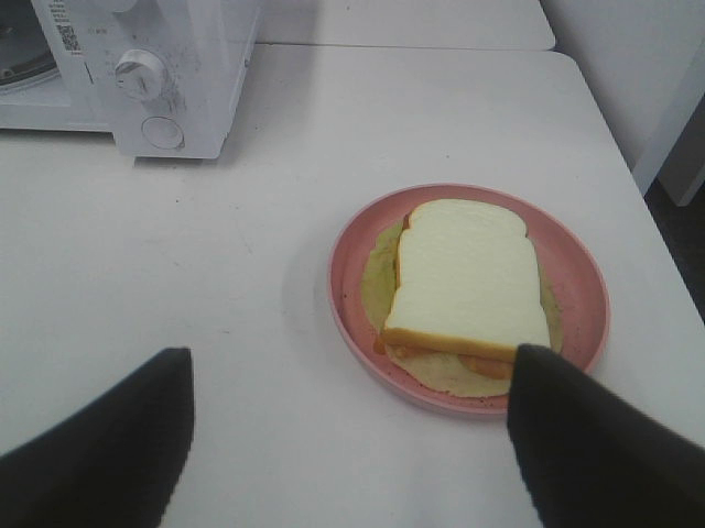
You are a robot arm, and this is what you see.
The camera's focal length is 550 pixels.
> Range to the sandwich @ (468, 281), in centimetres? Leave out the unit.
37.9
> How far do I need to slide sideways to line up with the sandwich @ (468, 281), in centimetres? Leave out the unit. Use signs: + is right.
+8.5
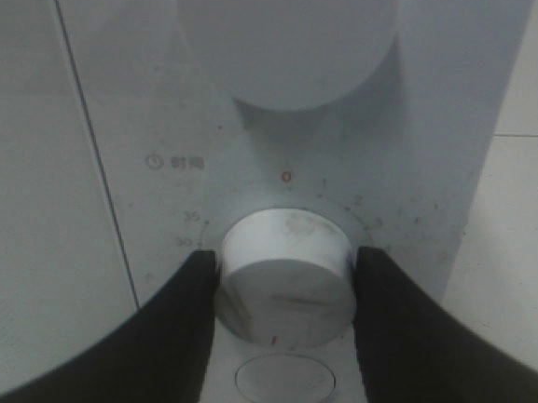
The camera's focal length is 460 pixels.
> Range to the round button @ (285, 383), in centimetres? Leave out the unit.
16.6
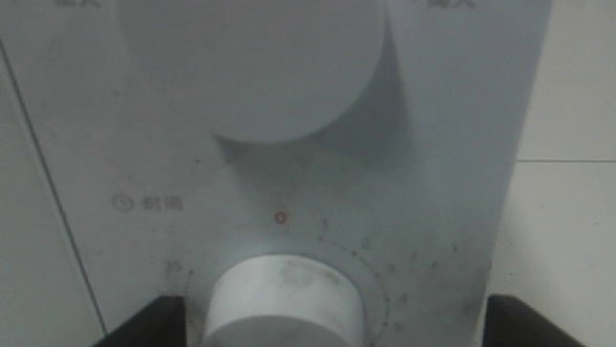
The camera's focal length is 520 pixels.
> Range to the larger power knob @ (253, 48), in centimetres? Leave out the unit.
7.7
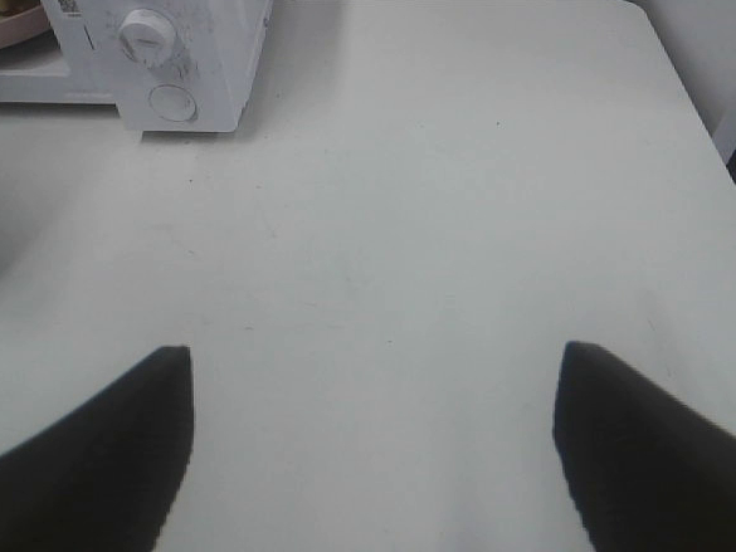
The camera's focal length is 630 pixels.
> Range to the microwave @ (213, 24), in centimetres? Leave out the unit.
44.6
